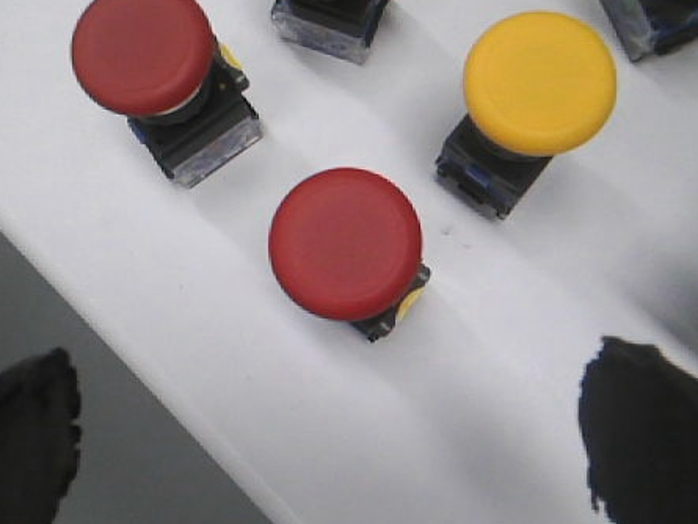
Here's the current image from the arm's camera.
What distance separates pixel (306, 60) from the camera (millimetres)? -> Approximately 275 mm.
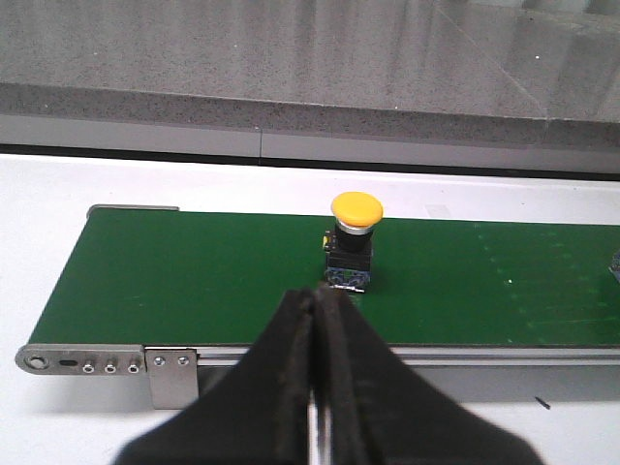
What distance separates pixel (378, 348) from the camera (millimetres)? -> Approximately 86 mm.
